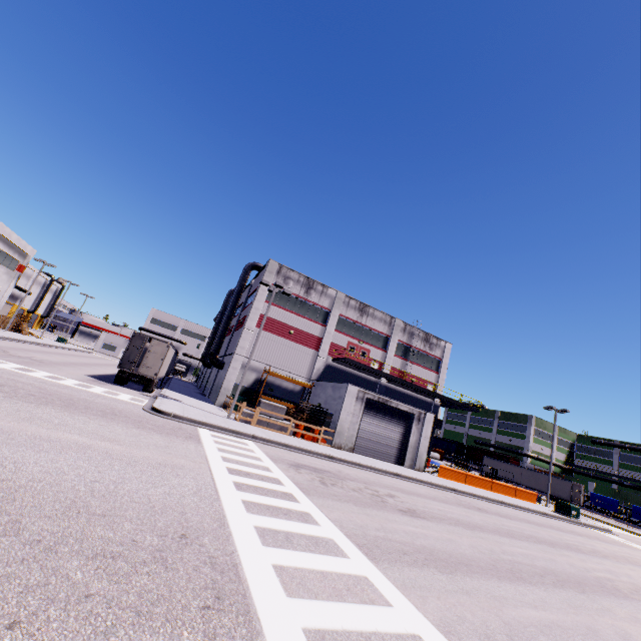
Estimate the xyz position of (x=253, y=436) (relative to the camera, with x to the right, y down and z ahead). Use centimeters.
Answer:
(-363, 631, 1748)

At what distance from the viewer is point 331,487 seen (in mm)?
12047

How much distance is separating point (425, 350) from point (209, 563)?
3721cm

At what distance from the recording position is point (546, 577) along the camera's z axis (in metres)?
9.21

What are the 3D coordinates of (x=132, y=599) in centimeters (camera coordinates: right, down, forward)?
(-207, 307, 353)

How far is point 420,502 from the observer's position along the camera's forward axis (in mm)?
14695

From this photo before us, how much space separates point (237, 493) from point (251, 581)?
3767mm

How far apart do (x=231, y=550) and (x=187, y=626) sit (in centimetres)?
190

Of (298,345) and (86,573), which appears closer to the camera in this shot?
(86,573)

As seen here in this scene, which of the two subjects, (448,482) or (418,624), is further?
(448,482)

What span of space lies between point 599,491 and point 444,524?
7449 cm

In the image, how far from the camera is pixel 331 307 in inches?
1362

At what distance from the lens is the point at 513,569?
29.5ft

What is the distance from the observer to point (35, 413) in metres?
9.54

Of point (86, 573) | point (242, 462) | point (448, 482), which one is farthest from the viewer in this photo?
point (448, 482)

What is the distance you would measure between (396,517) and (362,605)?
6.51 meters

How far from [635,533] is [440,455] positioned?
69.9 ft

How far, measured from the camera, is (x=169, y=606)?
3.60 m

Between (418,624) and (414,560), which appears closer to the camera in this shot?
(418,624)

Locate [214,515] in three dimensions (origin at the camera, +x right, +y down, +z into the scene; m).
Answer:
(-2.10, 3.87, 6.36)

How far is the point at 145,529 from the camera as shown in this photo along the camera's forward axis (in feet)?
16.6

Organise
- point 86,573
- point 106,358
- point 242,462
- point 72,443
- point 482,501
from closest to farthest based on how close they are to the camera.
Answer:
1. point 86,573
2. point 72,443
3. point 242,462
4. point 482,501
5. point 106,358

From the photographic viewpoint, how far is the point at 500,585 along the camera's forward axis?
7441mm
